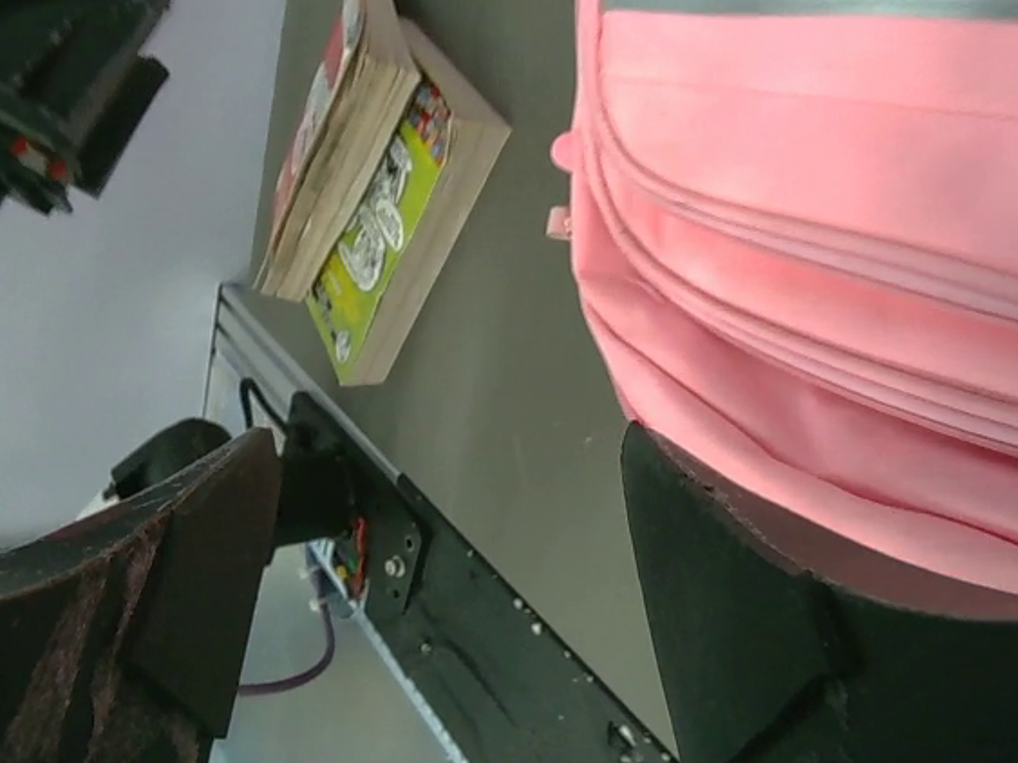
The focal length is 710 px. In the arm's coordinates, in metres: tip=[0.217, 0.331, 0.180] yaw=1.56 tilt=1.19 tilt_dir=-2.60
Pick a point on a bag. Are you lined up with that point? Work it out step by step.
Bag: pixel (801, 150)
Spot straight below the gripper: (696, 425)
Offset right in the image ≈ 0.034 m
Offset up in the image ≈ 0.070 m
Image right, in the arm's axes = (cos(yaw), sin(yaw)) = (cos(1.56), sin(1.56)) = (0.011, 1.000)
Image up, in the arm's axes = (-sin(yaw), cos(yaw)) = (-1.000, 0.011)
Move = offset right × image right + offset up × image up = 0.034 × (0.011, 1.000) + 0.070 × (-1.000, 0.011) = (-0.070, 0.035) m
Target = tip + move = (0.217, 0.331) + (-0.070, 0.035) = (0.147, 0.366) m
Length of the move = √((-0.070)² + 0.035²) = 0.078 m
Lined up (within 0.02 m)? 0.078 ≥ 0.02, so no
